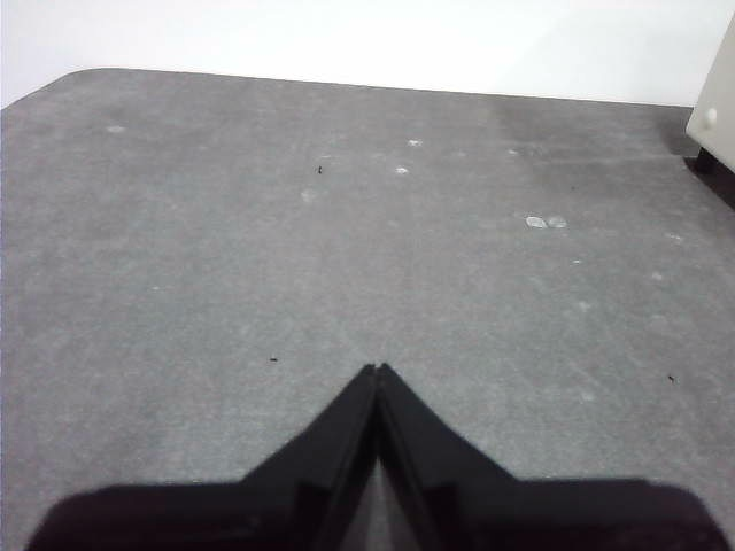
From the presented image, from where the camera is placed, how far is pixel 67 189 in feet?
1.388

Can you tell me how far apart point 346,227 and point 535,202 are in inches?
6.81

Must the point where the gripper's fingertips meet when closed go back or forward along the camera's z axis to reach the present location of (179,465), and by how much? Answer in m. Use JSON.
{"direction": "forward", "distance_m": 0.109}

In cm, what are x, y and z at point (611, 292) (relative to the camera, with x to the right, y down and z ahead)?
(16.0, 1.1, 35.6)

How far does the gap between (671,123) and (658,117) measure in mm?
23

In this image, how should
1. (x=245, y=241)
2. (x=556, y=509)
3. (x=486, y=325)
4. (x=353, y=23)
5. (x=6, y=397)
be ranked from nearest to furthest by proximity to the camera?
(x=556, y=509) → (x=6, y=397) → (x=486, y=325) → (x=245, y=241) → (x=353, y=23)

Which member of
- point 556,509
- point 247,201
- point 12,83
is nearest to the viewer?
point 556,509

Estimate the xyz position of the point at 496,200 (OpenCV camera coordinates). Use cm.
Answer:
(10.5, -6.6, 45.4)

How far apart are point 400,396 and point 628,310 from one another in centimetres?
28.0

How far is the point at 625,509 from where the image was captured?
53 millimetres

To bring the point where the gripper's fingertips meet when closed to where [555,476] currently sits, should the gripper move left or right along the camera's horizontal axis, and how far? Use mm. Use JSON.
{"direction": "right", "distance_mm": 81}

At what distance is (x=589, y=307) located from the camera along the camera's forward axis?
340 millimetres

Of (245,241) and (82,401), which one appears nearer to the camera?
(82,401)

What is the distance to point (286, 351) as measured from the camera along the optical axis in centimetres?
29.2

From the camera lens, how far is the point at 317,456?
8.6 centimetres

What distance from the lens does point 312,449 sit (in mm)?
88

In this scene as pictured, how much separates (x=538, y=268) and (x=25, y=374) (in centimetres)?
31.9

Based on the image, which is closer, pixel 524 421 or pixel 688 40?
pixel 524 421

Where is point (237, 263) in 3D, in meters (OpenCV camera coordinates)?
(-0.095, -0.009, 0.356)

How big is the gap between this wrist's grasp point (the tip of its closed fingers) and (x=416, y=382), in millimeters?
160

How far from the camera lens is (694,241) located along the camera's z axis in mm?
415

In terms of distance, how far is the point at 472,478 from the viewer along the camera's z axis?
0.079 m

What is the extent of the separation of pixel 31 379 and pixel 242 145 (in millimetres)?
311

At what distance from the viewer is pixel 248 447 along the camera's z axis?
24.2 cm

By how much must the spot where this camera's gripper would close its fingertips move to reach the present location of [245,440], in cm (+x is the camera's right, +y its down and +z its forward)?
(-6.2, 4.7, 12.1)

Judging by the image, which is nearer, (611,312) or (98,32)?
(611,312)

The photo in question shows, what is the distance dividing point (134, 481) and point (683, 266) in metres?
0.378
